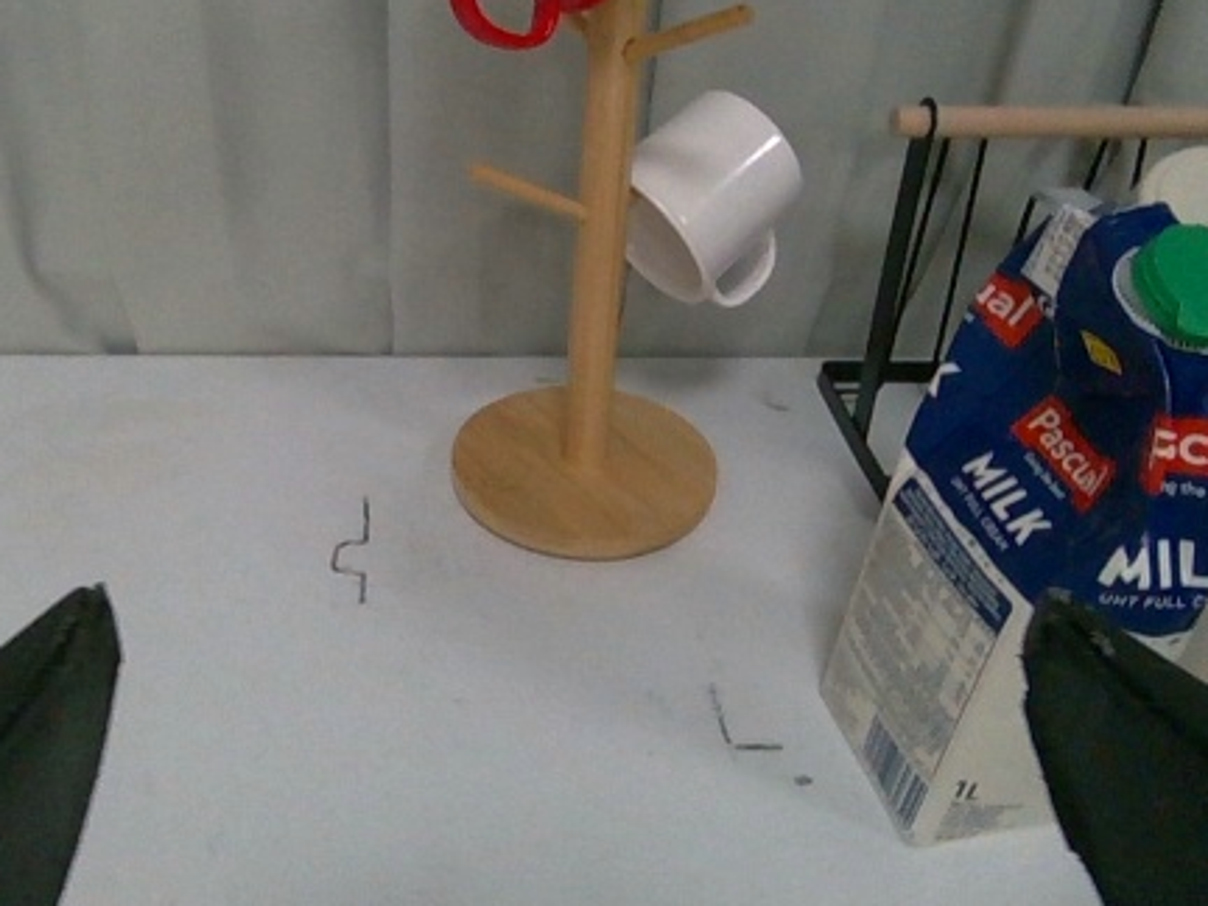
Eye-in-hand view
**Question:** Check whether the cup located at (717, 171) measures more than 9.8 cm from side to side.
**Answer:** no

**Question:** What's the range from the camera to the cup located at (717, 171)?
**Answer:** Maybe 464 mm.

